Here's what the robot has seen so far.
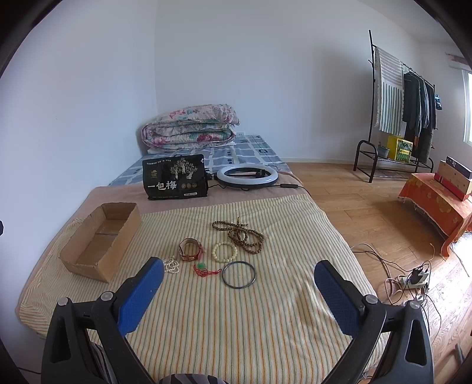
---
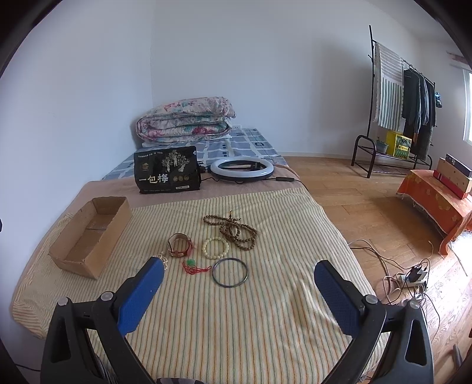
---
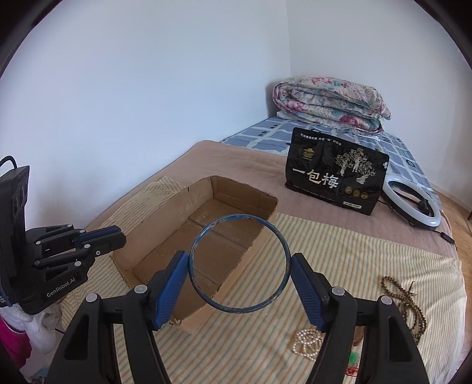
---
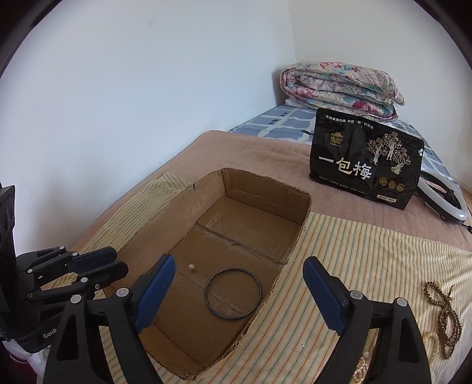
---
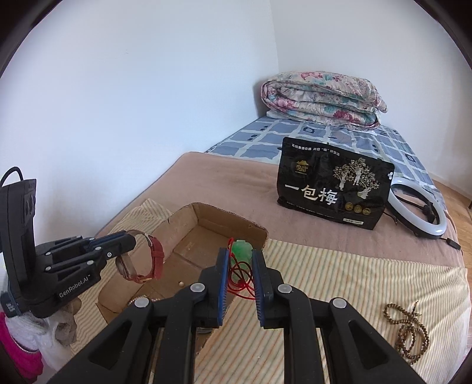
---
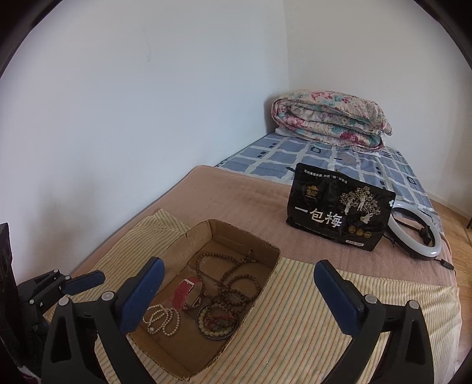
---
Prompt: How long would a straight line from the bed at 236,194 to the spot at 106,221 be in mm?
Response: I'd say 390 mm.

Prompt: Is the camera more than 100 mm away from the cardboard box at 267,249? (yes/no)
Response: Yes.

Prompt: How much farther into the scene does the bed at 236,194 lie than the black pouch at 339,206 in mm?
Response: That's about 195 mm.

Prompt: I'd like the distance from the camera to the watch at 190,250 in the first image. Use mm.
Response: Roughly 417 mm from the viewpoint.

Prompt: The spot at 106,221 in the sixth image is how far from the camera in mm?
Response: Close to 405 mm.

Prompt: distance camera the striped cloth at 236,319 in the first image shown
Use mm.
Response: It's 269 mm away.

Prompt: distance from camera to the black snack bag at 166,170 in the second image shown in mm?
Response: Close to 581 mm.

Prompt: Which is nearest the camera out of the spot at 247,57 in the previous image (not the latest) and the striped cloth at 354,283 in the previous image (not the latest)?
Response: The striped cloth at 354,283 in the previous image (not the latest) is in front.

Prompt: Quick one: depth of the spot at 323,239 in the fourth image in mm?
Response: Depth: 246 mm.

